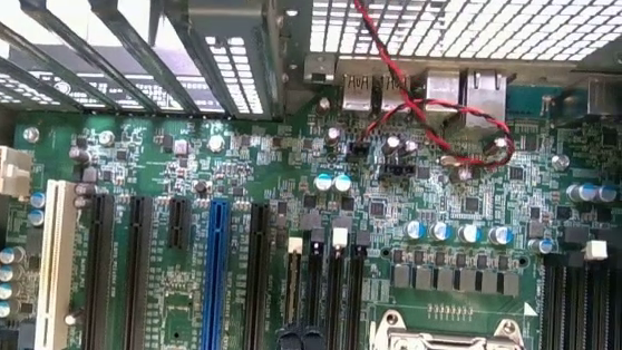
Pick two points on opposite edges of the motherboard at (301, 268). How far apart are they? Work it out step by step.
True span ≈ 29.1 cm
Endpoints: (0, 277), (608, 260)
Span in pixels = √((608 − 0)² + (277 − 260)²) = 608 px
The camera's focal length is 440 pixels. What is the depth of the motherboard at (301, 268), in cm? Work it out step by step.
Distance = focal length × true span ÷ span in pixels = 440 × 29.1 ÷ 608 = 21.1 cm
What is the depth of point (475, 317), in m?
0.212
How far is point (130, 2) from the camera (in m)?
0.121
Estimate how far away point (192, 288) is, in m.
0.224
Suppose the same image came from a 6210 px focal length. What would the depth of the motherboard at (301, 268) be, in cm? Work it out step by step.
Distance = focal length × true span ÷ span in pixels = 6210 × 29.1 ÷ 608 = 297.2 cm
